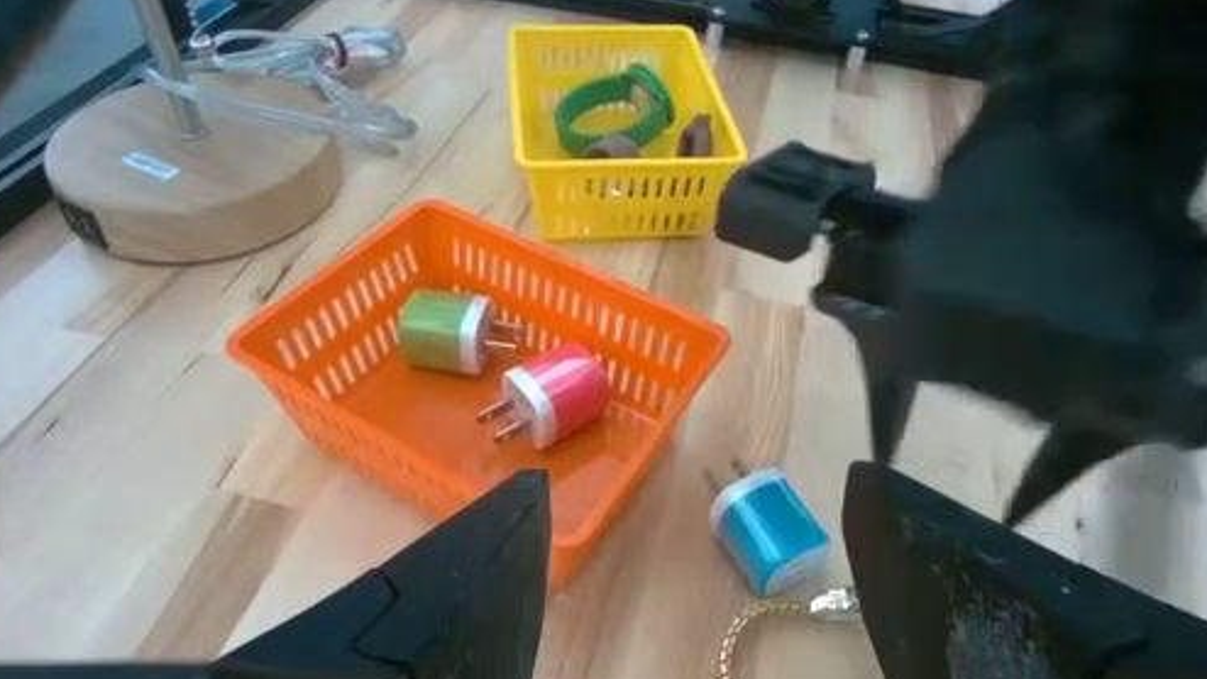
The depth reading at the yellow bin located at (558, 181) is 38.9 cm.
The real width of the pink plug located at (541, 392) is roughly 3.3 cm.
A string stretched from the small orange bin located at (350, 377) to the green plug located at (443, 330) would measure 4.5 cm.
